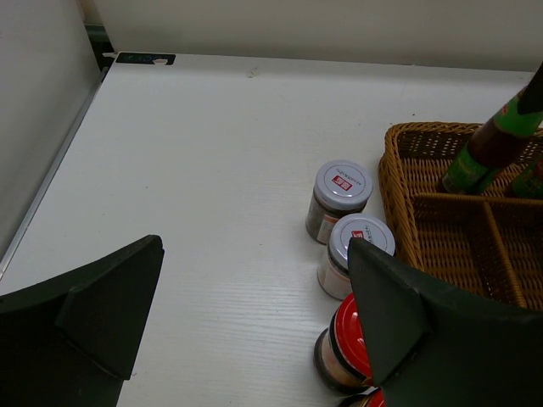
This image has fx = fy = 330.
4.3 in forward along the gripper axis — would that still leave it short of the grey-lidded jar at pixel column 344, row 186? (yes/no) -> yes
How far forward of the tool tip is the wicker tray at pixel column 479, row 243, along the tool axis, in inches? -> Close to 5.3 in.
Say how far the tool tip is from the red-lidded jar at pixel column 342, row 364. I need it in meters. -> About 0.151 m straight-line.
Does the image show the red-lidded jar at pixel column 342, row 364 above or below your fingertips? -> In the image, the red-lidded jar at pixel column 342, row 364 is below the fingertips.
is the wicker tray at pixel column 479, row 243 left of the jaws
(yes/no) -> no
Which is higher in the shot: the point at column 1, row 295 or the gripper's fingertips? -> The gripper's fingertips are higher in the shot.
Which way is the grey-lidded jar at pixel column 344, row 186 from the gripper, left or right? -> Should be right.
